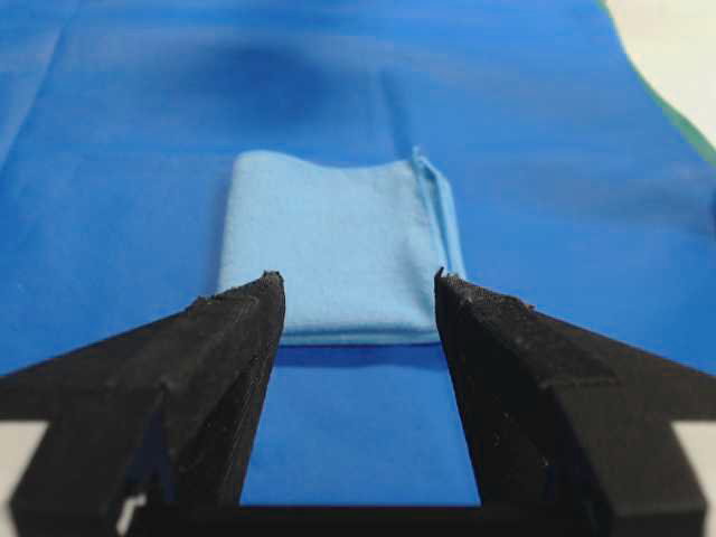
- For this photo, is the spot at pixel (x=684, y=319) or the spot at pixel (x=215, y=468) closer to the camera? Reply in plain English.
- The spot at pixel (x=215, y=468) is closer.
- I need to know which of the spot at pixel (x=606, y=368) and the spot at pixel (x=349, y=175) is farther from the camera. Reply in plain English.
- The spot at pixel (x=349, y=175) is the more distant one.
- The spot at pixel (x=57, y=135) or the spot at pixel (x=401, y=349): which one is nearer the camera? Reply in plain English.
- The spot at pixel (x=401, y=349) is closest.
- How much distance separates the camera from the spot at pixel (x=192, y=177) (cm)? Reply in plain English.
- Roughly 49.5 cm.
- How long would a straight line from the spot at pixel (x=57, y=135) to the spot at pixel (x=606, y=368) be (cm)? Reply in plain English.
- About 49.5 cm apart.
- What's the straight distance from the spot at pixel (x=215, y=468) over to the spot at pixel (x=684, y=319) (cm)? Reply in plain English.
- They're about 39.4 cm apart.
